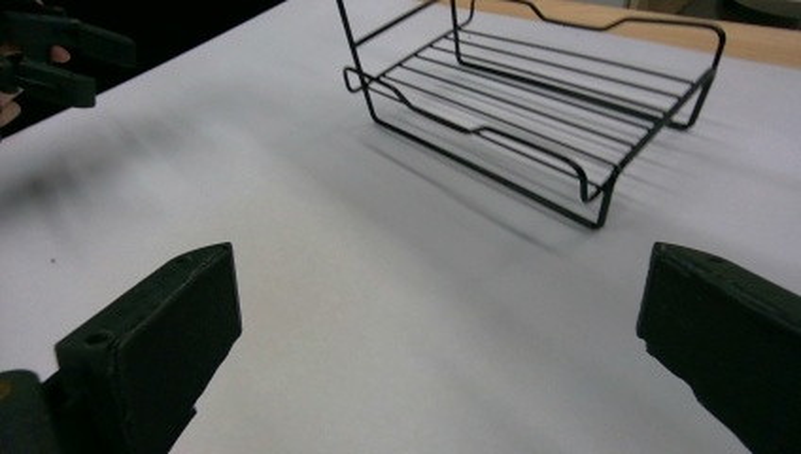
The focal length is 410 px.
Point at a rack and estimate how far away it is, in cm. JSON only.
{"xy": [541, 108], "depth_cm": 30.9}
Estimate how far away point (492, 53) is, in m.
0.378
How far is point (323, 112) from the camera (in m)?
0.369
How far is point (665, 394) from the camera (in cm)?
16.6
